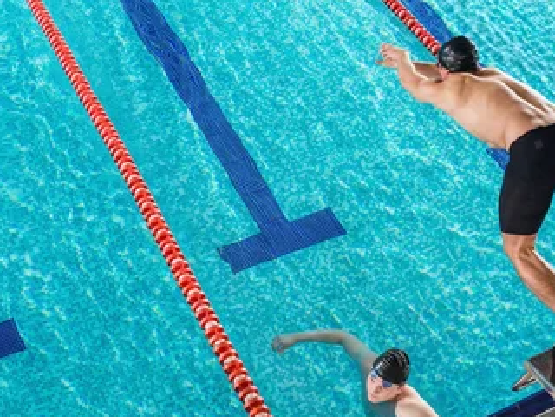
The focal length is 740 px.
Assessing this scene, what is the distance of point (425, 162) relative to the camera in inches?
185

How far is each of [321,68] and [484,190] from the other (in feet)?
4.54

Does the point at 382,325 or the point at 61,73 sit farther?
the point at 61,73

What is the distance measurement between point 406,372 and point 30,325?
198 centimetres

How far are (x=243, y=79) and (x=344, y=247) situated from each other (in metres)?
1.50

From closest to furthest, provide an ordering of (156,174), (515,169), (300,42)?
1. (515,169)
2. (156,174)
3. (300,42)

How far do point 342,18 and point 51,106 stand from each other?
2214mm

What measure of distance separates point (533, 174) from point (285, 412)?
1.57 metres

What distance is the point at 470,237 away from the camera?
14.3 feet

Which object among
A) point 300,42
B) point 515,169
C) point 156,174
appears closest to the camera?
point 515,169

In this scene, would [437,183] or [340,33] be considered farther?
[340,33]

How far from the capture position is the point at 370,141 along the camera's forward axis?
15.7 ft

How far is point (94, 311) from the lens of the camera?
3798 millimetres

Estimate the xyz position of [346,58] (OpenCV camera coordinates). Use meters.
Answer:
(0.47, -1.03, 5.25)

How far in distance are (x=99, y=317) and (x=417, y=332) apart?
167cm

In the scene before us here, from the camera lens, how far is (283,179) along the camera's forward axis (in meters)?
4.52

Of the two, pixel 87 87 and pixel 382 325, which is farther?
pixel 87 87

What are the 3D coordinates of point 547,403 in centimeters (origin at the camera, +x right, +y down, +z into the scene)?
(132, 96, 369)

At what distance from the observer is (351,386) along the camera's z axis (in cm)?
368

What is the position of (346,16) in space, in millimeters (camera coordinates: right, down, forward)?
(491, -1390, 5563)

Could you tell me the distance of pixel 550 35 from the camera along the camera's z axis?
18.5 feet

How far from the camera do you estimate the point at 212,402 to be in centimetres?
357

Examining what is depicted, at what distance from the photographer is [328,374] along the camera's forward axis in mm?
3704
